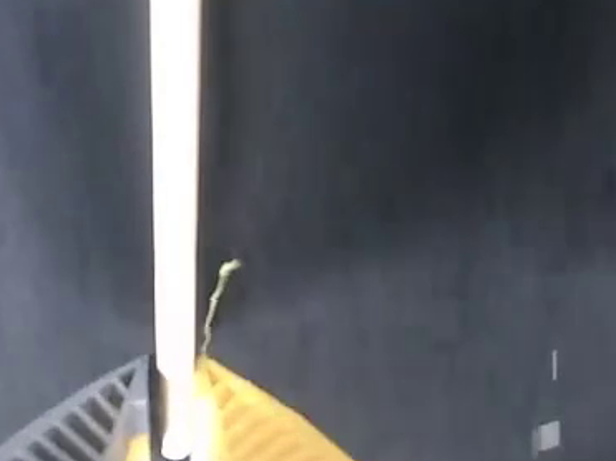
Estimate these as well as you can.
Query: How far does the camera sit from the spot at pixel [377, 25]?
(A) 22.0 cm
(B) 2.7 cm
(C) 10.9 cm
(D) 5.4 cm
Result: C
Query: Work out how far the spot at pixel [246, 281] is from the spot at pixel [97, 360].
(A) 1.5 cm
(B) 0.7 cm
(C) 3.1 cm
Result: C
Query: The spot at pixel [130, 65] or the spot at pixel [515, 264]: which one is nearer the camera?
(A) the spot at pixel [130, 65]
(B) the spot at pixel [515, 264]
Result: A
